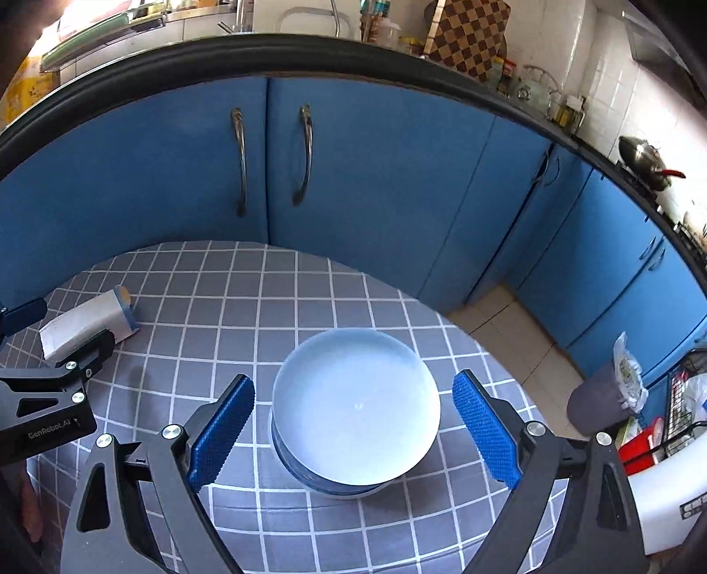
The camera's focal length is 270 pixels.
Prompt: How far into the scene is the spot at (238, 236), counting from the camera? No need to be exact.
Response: approx. 11 inches

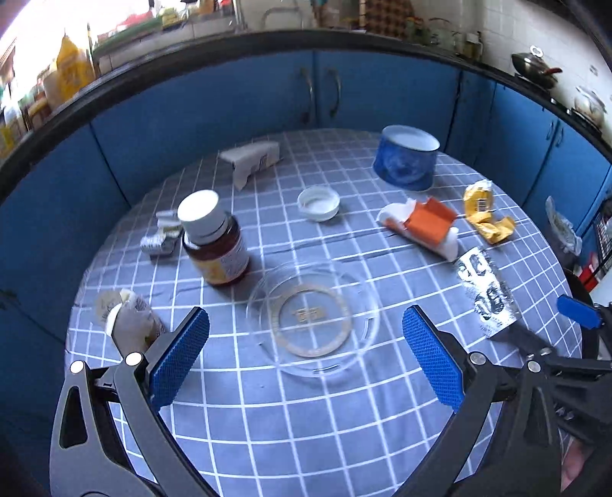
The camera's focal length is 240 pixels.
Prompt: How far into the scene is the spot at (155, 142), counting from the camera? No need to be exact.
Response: approx. 10 inches

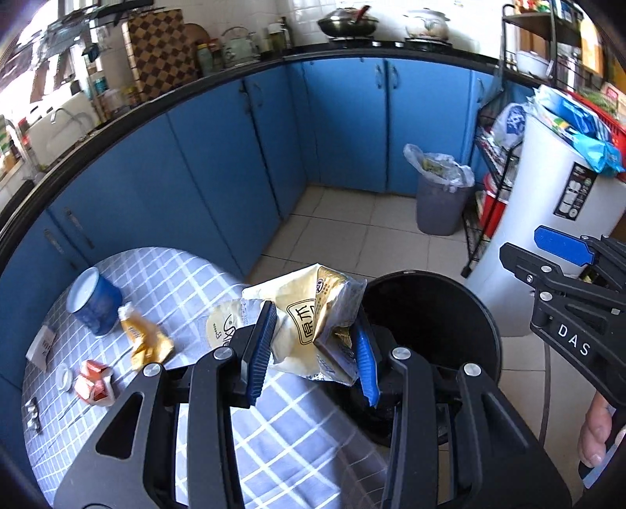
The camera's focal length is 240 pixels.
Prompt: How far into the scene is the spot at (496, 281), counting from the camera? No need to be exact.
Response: approx. 21 inches

